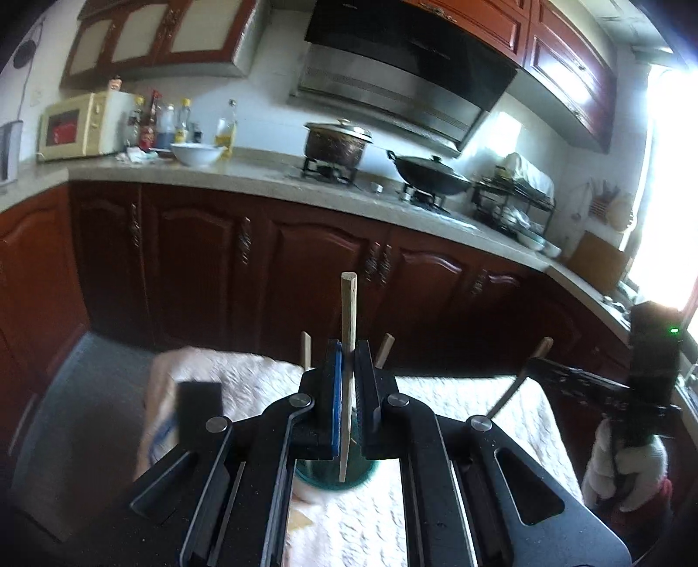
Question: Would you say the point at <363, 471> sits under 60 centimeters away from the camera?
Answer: yep

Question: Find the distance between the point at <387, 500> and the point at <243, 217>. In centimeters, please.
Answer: It's about 76.3 centimeters.

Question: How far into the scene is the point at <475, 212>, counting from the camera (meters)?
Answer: Somewhere near 1.386 meters.

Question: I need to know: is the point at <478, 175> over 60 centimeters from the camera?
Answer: yep

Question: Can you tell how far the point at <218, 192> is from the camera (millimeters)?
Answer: Roughly 676 millimeters from the viewpoint.

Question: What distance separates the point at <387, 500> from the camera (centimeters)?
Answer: Somewhere near 30.8 centimeters.

